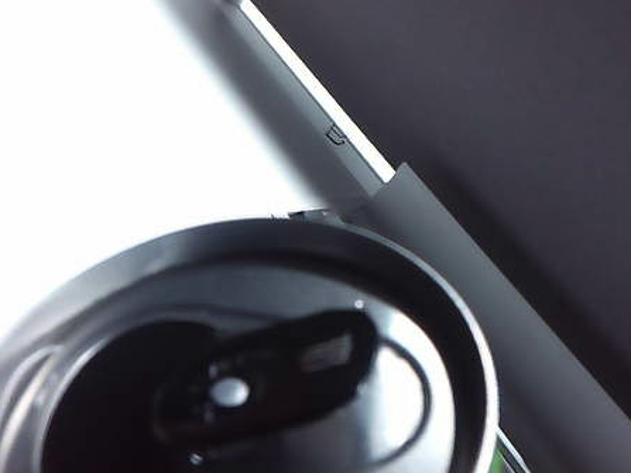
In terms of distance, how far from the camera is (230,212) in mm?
438

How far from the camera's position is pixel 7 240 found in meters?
0.33

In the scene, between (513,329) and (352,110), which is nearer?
(513,329)

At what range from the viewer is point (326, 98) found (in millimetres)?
601

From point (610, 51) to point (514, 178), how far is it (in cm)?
10.7

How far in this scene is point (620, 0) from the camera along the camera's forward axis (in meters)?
0.40

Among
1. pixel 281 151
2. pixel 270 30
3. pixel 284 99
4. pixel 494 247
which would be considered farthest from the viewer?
pixel 270 30

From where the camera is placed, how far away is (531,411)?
17.22 inches

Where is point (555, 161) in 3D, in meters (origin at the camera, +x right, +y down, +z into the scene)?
(0.168, -0.052, 0.442)

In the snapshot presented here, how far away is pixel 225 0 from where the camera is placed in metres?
0.68

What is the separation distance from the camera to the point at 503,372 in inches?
17.71

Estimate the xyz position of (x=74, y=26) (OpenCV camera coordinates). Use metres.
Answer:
(-0.188, -0.164, 0.502)

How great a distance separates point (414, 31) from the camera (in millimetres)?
513

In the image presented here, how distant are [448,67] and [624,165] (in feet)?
0.51

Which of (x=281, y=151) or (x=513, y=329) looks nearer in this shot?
(x=513, y=329)

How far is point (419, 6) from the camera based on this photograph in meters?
0.51

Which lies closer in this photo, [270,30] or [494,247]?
[494,247]

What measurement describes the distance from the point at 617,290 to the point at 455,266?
0.11 metres

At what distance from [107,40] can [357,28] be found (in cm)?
20.8

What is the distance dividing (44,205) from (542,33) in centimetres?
34.3

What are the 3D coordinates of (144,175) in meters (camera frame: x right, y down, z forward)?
(-0.111, -0.040, 0.420)

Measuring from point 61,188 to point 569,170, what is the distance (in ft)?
1.07

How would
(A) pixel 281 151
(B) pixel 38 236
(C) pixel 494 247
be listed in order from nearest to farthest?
1. (B) pixel 38 236
2. (C) pixel 494 247
3. (A) pixel 281 151
